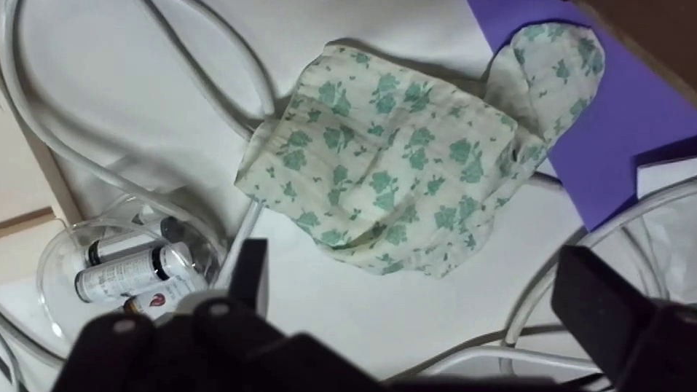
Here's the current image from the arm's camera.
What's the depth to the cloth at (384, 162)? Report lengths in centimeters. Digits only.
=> 33.9
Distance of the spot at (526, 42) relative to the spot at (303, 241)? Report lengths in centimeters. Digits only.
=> 20.8
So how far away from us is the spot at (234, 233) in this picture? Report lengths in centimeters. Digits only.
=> 41.1
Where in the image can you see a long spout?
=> long spout not found
